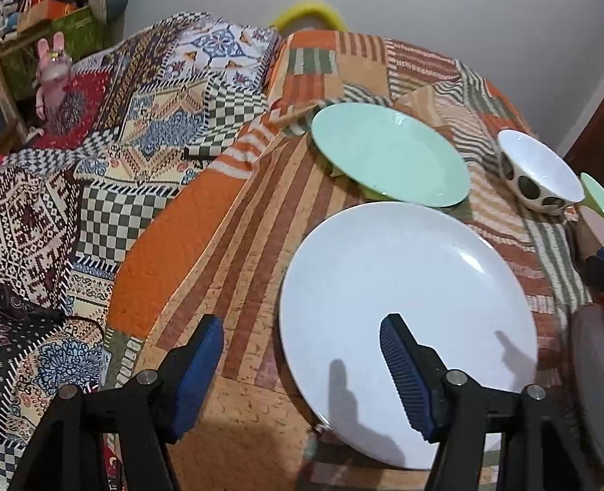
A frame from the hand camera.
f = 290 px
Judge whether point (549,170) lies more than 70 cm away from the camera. no
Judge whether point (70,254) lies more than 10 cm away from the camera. yes
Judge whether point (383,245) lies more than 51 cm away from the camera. no
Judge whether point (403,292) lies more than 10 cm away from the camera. yes
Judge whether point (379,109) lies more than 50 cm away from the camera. no
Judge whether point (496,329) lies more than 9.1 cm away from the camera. yes
